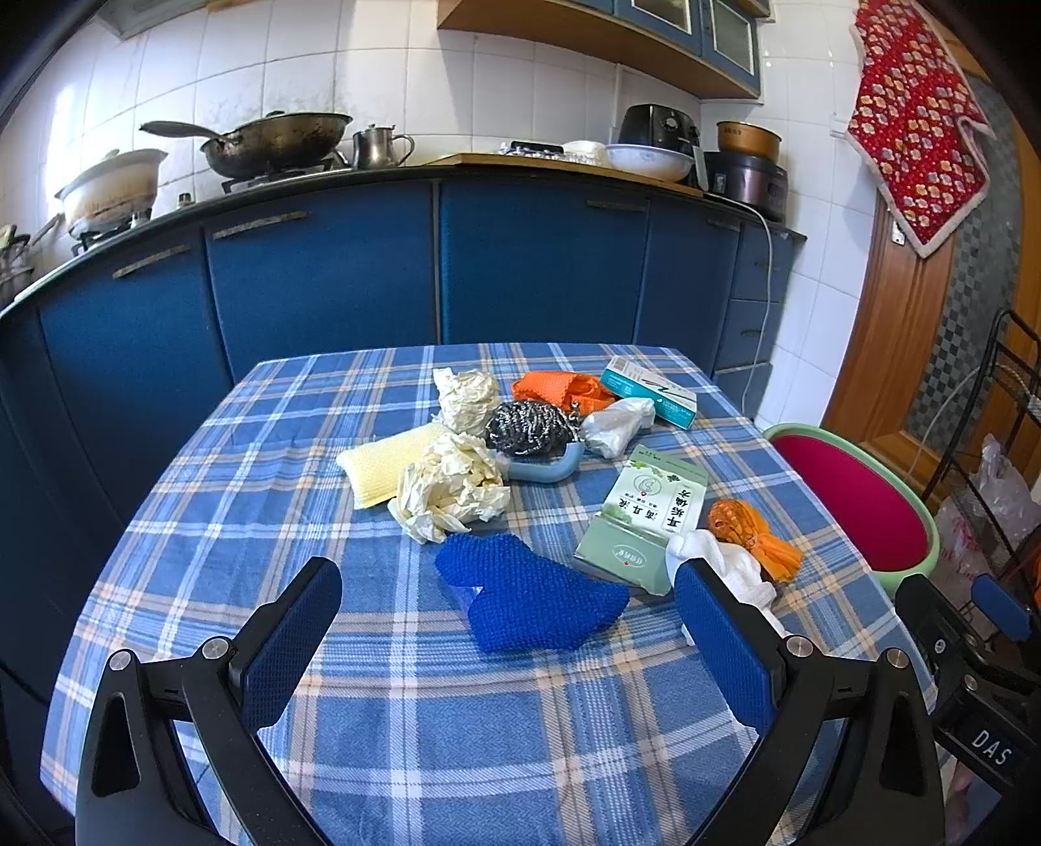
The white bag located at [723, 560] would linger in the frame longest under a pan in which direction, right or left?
right
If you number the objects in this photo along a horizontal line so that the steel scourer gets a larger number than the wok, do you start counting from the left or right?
left
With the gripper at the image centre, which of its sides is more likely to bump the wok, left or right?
left
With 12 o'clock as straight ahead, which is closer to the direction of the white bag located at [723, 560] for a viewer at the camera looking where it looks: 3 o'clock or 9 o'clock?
3 o'clock
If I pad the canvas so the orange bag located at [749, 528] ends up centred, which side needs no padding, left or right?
left
